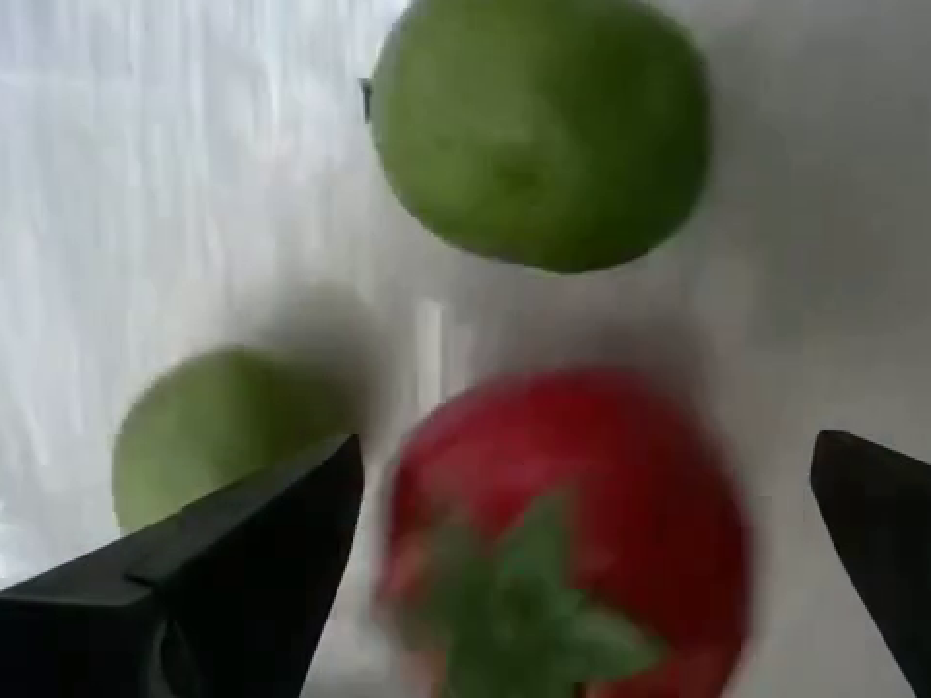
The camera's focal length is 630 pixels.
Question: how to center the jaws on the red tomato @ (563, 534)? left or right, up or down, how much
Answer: 5 mm to the left and 3 mm down

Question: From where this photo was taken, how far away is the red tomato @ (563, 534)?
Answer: 96 mm

